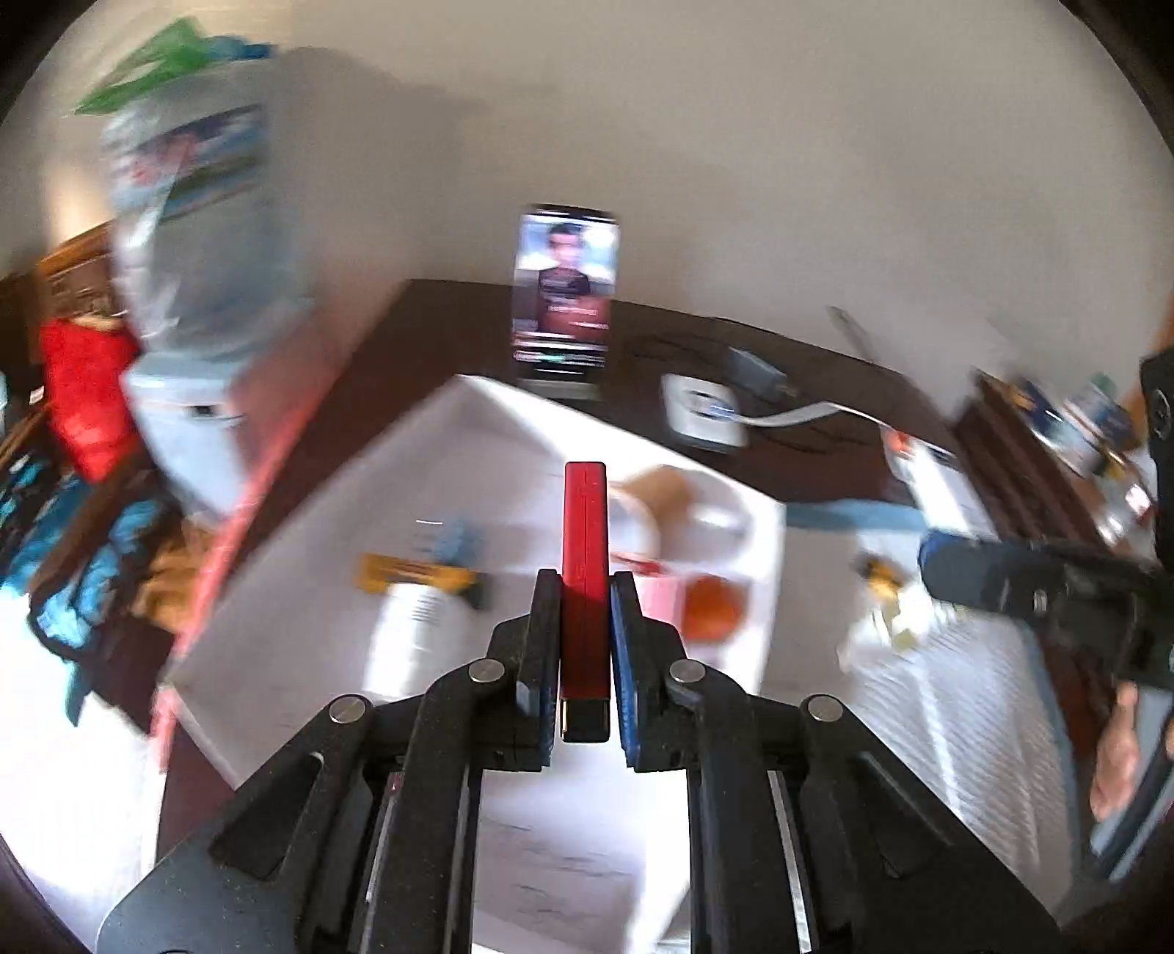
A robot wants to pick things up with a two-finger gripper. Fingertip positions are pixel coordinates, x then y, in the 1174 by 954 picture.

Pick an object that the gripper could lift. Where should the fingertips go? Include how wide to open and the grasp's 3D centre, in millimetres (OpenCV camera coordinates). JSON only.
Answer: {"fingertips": [[664, 423], [746, 436]], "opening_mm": 85, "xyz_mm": [115, -46, 405]}

